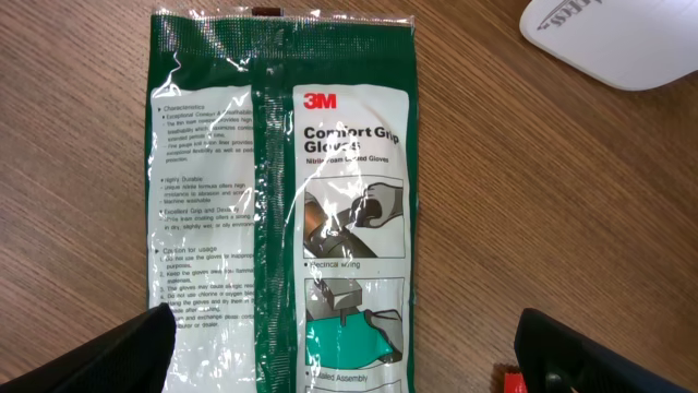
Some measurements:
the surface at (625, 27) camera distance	0.17m
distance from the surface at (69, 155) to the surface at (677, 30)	0.30m
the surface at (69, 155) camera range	0.18m
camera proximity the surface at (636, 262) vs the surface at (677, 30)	the surface at (677, 30)
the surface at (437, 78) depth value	0.20m
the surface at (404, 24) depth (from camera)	0.20m
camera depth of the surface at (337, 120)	0.18m
